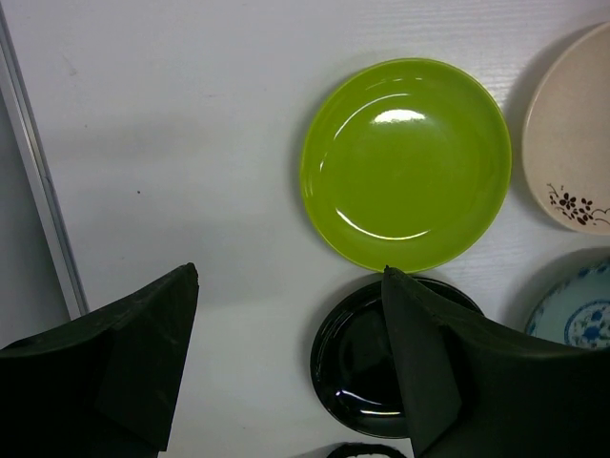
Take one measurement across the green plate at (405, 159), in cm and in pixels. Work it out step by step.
Real size ≈ 15.0 cm
Edge pixels: (300, 165), (510, 165)
Size in pixels = 510 - 300 = 210 px
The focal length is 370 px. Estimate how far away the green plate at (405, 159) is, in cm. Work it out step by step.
Depth = focal length * real size / size in pixels = 370 * 15.0 / 210 = 26.4 cm
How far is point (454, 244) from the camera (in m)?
0.282
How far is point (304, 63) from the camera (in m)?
0.258
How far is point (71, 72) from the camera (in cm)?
25.7
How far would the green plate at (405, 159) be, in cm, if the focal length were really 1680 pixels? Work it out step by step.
Depth = focal length * real size / size in pixels = 1680 * 15.0 / 210 = 120.0 cm
